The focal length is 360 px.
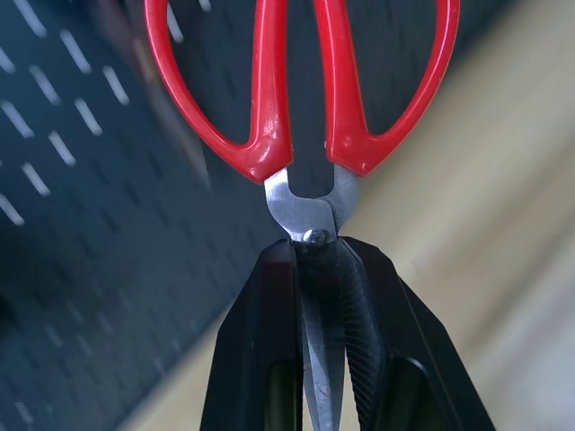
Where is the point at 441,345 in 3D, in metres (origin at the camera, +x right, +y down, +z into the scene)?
(0.028, 0.023, 0.063)

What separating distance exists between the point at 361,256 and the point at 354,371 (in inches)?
0.96

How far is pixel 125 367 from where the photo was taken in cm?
29.3

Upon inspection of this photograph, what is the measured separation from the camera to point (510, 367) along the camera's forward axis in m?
0.177

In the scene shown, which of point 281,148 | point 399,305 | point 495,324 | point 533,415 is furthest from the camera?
point 495,324

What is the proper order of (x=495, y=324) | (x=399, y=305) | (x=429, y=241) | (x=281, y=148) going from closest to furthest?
(x=399, y=305) → (x=281, y=148) → (x=495, y=324) → (x=429, y=241)

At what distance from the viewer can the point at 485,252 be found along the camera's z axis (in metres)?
0.212

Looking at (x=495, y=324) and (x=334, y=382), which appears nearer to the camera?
(x=334, y=382)

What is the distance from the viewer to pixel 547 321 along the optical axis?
7.00 inches

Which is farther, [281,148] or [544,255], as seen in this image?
[544,255]

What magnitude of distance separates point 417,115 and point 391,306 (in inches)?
2.17

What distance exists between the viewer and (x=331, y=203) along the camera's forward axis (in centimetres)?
9.3

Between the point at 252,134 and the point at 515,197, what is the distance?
0.196m

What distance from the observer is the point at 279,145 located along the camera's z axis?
0.294 ft

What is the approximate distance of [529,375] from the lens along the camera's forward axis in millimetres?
172

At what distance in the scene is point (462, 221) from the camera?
0.230 m

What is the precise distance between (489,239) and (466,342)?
64mm

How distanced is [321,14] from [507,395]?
0.191 metres

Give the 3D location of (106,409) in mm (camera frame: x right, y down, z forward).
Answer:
(-158, 169, 307)

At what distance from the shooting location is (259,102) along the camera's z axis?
0.286 feet

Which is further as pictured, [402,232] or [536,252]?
[402,232]

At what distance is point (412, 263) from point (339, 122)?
0.566ft

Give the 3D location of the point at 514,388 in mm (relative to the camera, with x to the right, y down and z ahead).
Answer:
(112, 85, 173)
